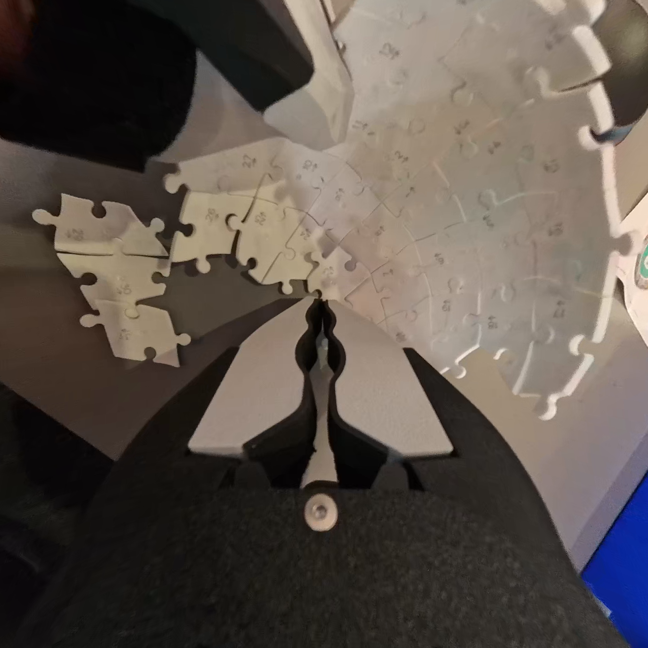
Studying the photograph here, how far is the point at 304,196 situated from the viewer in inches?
4.98

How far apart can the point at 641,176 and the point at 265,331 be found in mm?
300

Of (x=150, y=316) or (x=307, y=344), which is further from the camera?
(x=150, y=316)

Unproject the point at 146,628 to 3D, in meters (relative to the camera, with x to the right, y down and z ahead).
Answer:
(-0.024, 0.042, 0.037)

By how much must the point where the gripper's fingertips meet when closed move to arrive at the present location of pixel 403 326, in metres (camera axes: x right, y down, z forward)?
(0.041, 0.012, -0.004)

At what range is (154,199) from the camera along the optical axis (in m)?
0.121

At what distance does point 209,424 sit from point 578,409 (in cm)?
27.3

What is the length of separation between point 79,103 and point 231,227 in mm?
75

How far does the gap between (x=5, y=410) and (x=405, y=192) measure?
0.248 metres

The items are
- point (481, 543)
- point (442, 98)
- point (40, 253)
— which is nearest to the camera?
point (481, 543)

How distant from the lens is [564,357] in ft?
0.259

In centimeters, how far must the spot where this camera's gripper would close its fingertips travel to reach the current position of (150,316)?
8.1

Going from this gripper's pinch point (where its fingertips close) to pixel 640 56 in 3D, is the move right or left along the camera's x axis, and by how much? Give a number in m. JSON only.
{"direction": "right", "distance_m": 0.199}

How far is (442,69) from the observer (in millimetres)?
73

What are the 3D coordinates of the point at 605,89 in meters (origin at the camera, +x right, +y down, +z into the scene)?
(0.173, -0.144, 0.167)

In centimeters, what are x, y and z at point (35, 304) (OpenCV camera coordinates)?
(-12.1, -0.8, 11.4)

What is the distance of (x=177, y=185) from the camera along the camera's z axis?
9.3 centimetres

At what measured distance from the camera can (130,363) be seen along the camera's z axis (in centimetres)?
12.6

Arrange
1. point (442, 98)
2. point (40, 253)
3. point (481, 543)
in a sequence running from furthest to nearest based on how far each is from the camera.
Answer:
point (40, 253), point (442, 98), point (481, 543)

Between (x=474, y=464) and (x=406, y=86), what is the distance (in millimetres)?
106

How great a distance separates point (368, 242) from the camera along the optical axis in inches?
5.45

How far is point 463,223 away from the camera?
0.359 feet

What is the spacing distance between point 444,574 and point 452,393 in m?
0.044

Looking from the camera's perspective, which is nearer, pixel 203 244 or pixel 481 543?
pixel 481 543

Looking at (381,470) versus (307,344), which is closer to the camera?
(381,470)

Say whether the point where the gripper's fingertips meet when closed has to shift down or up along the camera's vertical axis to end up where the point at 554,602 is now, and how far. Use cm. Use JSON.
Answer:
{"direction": "down", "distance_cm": 5.1}

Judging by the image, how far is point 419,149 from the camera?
102 mm
